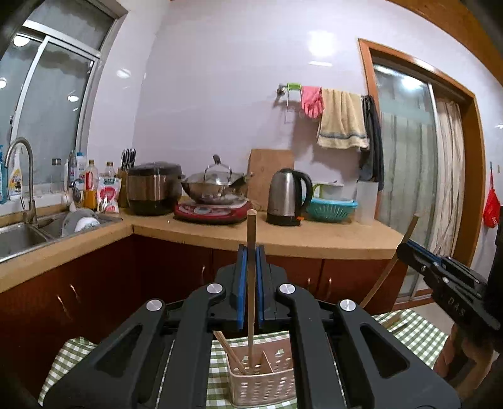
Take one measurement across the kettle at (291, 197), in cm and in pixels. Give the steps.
True size ≈ 18.0 cm
Edges: (268, 195), (311, 199)
Apparent size = sqrt((311 - 268)^2 + (199 - 195)^2) = 43 px
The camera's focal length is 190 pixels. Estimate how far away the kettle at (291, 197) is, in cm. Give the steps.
Distance = focal length * true size / apparent size = 190 * 18.0 / 43 = 79.5 cm
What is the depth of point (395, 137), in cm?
118.0
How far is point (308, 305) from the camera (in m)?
0.07
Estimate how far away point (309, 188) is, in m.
0.72
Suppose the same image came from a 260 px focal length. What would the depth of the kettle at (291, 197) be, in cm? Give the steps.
Distance = focal length * true size / apparent size = 260 * 18.0 / 43 = 108.8 cm
